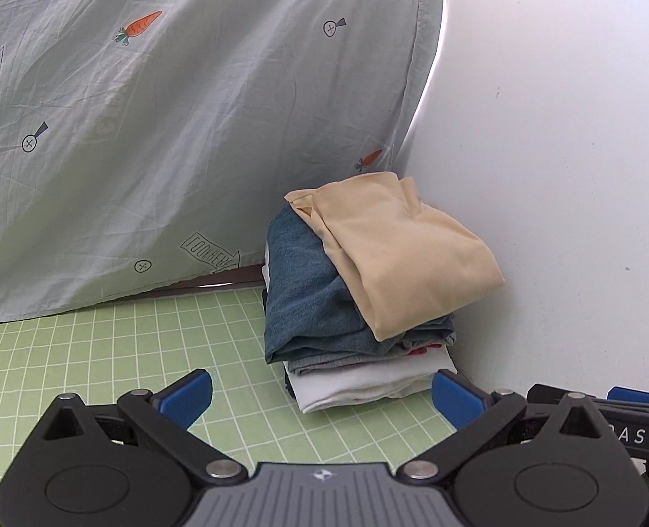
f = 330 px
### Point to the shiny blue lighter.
Shiny blue lighter not found

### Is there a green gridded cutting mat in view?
Yes

